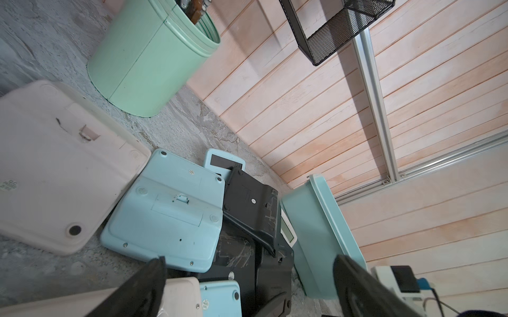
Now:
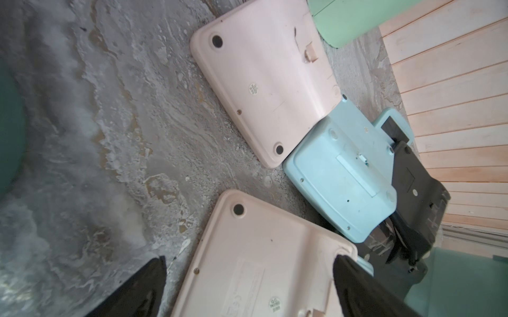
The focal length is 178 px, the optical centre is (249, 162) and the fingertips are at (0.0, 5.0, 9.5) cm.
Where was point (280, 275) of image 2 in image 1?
out of view
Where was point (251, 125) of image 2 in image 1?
[17, 222]
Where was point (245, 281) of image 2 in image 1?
out of view
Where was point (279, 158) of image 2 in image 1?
[79, 238]
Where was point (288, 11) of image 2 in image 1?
[44, 108]
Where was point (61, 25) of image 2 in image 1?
out of view
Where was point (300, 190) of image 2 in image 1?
[129, 255]
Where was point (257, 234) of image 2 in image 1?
out of view
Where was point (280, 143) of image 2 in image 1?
[75, 223]
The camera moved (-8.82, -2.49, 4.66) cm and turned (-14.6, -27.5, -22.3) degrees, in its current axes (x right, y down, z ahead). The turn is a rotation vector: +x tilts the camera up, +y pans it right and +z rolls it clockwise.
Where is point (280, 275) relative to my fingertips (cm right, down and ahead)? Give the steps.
Same point in image 1: out of view, so can't triangulate
Estimated depth ≈ 12.8 cm
Right of the camera ≈ 2.3 cm
Down from the camera ≈ 7.6 cm
From the fingertips = (right, down, depth) − fingertips = (2.3, 7.6, 12.8) − (0.0, 5.0, 9.5) = (2.3, 2.6, 3.3) cm
If I closed now, would that point be between the fingertips? no
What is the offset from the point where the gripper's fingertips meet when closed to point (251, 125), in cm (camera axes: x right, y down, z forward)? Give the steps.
Same point in image 1: (17, 222)
Lens distortion: small
With the camera's turn undone = (17, 222) rotated by (14.6, 27.5, 22.3) degrees = (168, 115)
Shift in x = 168 − 251 = -83 px
Pixels from centre = 168 − 249 = -81 px
Depth = (focal length × move right − pixels from centre × move ahead) ÷ shift = (178 × (-8.82) − (-81) × 4.66) ÷ (-83) = (-1569.96 − (-377.46)) ÷ (-83) = -1192.5 ÷ (-83) = 14.4 cm
Right of the camera ≈ 0.1 cm
Down from the camera ≈ -2.8 cm
From the fingertips = (right, down, depth) − fingertips = (0.1, -2.8, 14.4) − (0.0, 5.0, 9.5) = (0.1, -7.8, 4.9) cm
If I closed now, would that point be between the fingertips? no
